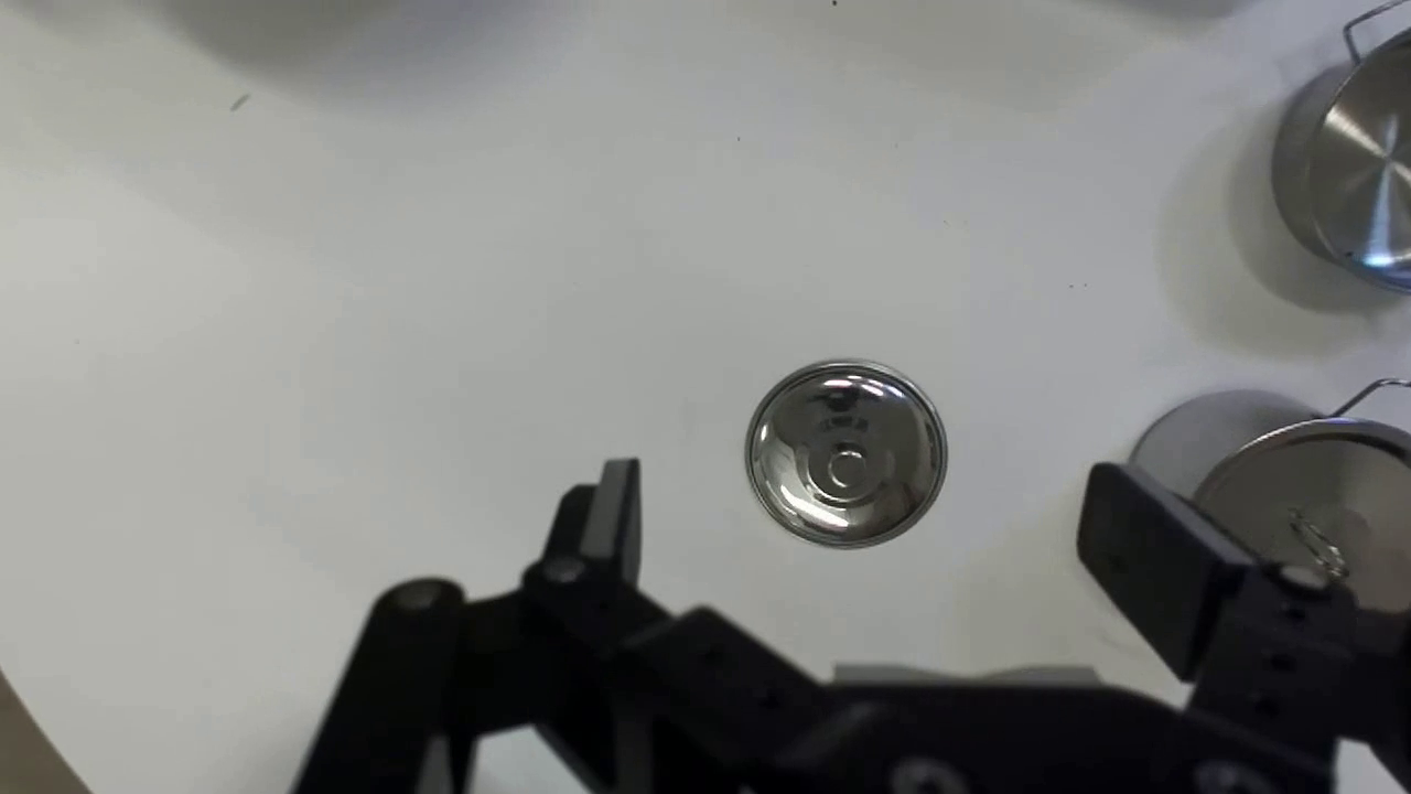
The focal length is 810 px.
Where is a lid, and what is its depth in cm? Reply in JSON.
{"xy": [844, 448], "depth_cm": 38.5}
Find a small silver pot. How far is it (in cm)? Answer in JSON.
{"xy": [1295, 472], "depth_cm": 30.2}
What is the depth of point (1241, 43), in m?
0.326
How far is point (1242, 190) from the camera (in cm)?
33.8
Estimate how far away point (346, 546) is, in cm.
43.9
